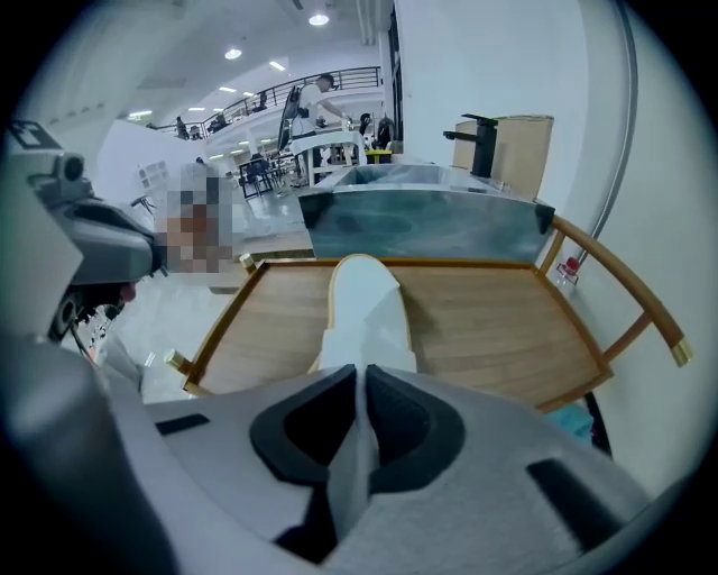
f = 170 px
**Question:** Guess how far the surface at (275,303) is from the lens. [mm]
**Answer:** 277 mm.

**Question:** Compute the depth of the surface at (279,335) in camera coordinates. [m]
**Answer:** 0.230 m.

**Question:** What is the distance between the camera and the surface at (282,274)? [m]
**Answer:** 0.336 m.

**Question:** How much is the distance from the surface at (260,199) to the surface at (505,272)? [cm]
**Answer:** 381.7 cm.

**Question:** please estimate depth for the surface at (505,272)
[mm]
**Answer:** 305 mm.

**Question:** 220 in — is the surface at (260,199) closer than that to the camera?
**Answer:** Yes.

